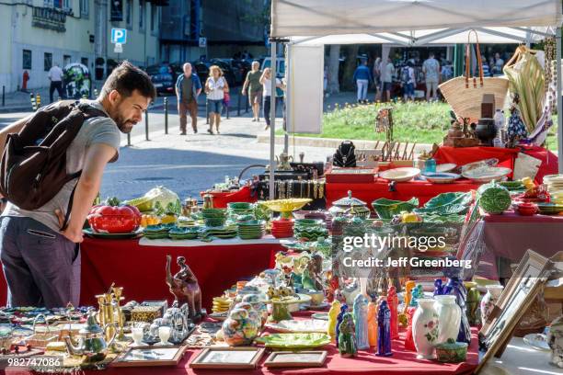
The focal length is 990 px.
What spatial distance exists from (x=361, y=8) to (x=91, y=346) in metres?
4.77

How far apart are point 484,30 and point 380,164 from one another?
6.81ft

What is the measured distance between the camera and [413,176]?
28.7 ft

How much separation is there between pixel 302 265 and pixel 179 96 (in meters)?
17.7

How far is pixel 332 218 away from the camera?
6633 mm

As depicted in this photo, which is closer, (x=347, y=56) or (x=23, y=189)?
(x=23, y=189)

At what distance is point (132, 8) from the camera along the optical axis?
52.0 meters

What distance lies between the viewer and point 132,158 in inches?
712

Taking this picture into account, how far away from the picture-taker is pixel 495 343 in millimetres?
3764

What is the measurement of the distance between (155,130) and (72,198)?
19.7m

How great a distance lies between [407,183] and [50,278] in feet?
15.1

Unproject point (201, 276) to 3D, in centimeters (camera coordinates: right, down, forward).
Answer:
(-50, 55, 609)

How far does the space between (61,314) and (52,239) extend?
0.40 meters

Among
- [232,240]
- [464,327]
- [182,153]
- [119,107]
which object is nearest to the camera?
[464,327]

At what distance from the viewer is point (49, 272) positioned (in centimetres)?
468

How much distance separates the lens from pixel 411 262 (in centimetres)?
437

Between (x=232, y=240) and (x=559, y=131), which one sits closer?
(x=232, y=240)

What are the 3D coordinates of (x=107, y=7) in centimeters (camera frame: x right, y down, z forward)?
(-847, -874, 4794)

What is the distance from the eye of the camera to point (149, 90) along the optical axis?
452 cm

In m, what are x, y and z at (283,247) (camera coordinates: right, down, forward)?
(0.01, 0.37, 6.10)

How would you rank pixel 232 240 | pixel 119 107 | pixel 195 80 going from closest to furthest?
pixel 119 107, pixel 232 240, pixel 195 80

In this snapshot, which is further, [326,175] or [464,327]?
[326,175]

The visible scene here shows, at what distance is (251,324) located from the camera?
3891 millimetres
